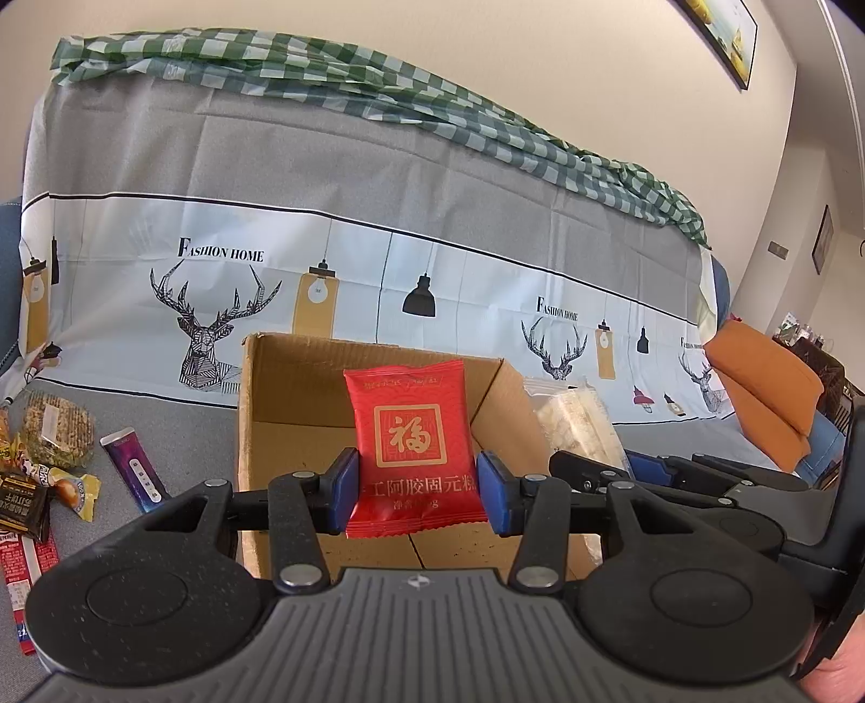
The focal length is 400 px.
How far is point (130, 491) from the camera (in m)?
0.271
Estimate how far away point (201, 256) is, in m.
0.471
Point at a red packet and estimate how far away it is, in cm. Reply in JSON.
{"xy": [419, 474], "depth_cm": 14.9}
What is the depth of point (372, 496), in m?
0.144
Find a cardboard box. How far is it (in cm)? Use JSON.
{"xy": [295, 413], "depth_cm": 39.1}
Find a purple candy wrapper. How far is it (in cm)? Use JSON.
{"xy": [121, 445], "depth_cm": 30.1}
